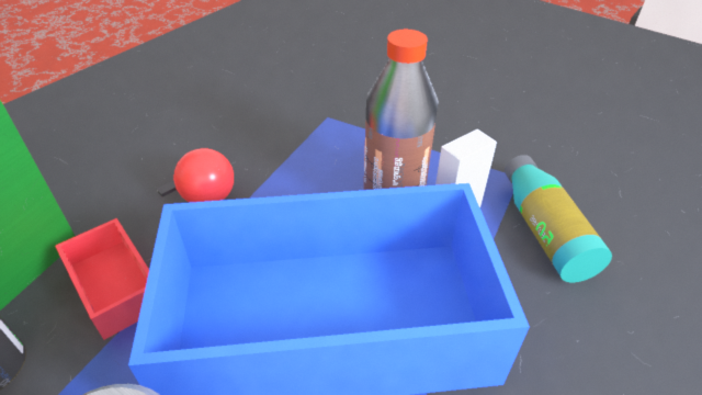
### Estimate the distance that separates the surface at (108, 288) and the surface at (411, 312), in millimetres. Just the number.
259

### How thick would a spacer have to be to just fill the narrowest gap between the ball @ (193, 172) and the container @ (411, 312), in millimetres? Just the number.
61

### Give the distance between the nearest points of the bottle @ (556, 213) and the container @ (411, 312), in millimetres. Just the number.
68

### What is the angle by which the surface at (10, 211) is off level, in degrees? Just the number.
90

